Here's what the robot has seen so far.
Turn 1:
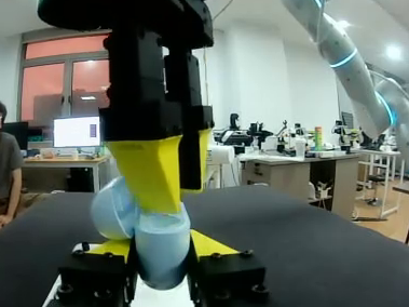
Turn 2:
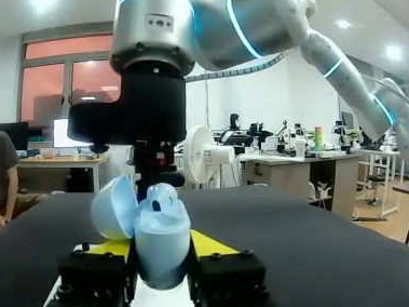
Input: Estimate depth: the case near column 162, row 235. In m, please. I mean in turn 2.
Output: roughly 0.089 meters
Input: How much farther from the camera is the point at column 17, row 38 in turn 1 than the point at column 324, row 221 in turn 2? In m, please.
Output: 1.746 meters
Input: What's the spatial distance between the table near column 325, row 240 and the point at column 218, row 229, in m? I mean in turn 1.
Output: roughly 0.189 meters
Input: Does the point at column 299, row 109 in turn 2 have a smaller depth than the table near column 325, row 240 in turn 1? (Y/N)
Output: N
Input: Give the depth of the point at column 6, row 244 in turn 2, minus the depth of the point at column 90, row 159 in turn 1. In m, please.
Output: -1.629 meters
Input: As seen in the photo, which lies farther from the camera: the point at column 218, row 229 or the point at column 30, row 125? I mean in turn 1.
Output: the point at column 30, row 125
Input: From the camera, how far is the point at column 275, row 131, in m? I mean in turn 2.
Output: roughly 2.987 meters
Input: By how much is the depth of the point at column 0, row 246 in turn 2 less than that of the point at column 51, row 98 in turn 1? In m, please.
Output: 2.250 meters
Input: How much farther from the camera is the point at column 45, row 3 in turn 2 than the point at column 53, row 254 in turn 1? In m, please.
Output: 1.434 meters
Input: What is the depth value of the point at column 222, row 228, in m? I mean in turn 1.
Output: roughly 0.392 meters
